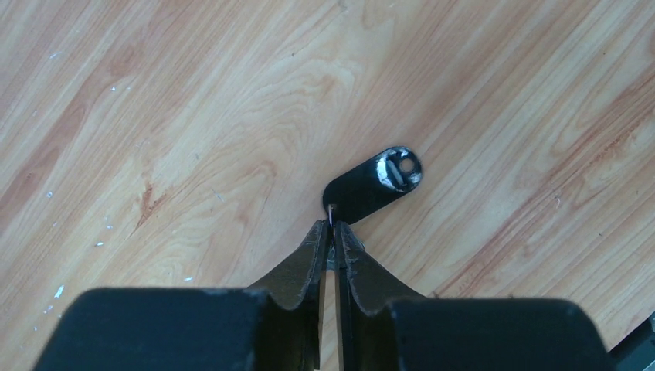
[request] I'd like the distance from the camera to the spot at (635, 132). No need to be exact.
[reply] In this image, the depth of the spot at (635, 132) is roughly 5 in.
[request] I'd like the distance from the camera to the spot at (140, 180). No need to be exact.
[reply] In this image, the depth of the spot at (140, 180) is roughly 7 in.
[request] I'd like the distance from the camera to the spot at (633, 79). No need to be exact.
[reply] In this image, the depth of the spot at (633, 79) is roughly 5 in.
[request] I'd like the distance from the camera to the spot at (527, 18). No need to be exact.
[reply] In this image, the depth of the spot at (527, 18) is roughly 6 in.
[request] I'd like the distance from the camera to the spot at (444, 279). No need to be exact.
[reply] In this image, the depth of the spot at (444, 279) is roughly 6 in.
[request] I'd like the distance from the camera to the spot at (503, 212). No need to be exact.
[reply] In this image, the depth of the spot at (503, 212) is roughly 6 in.
